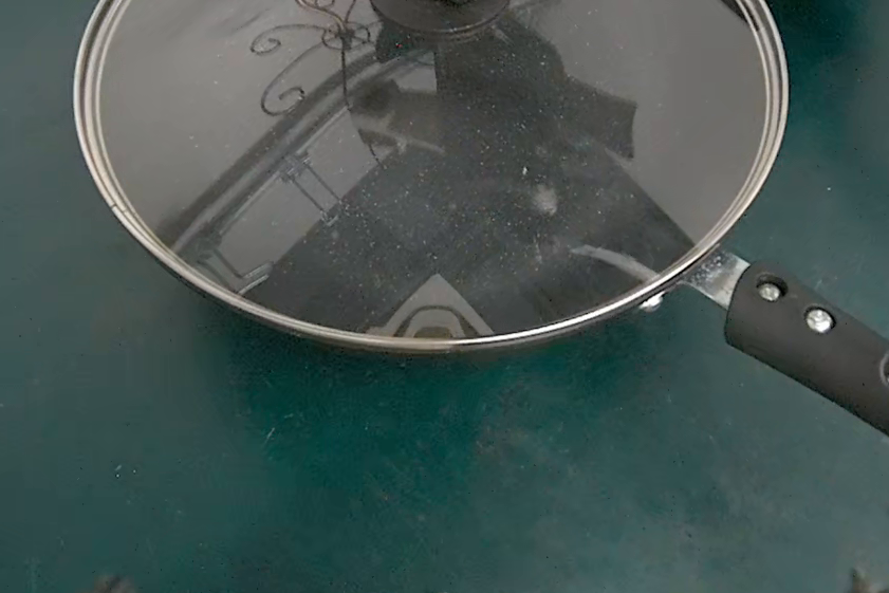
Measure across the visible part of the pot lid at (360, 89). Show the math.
True size ≈ 27.6 cm
Edges: (89, 28), (762, 180)
Size in the image = √((762 - 89)² + (180 - 28)²) = 690 px
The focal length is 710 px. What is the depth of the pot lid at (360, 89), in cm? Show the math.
Distance from the camera = focal length · true size / size in the image = 710 · 27.6 / 690 = 28.4 cm
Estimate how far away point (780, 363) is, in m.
0.232
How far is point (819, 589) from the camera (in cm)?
27.4
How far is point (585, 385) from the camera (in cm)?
31.9
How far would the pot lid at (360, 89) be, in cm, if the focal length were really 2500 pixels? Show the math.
Distance from the camera = focal length · true size / size in the image = 2500 · 27.6 / 690 = 100.0 cm
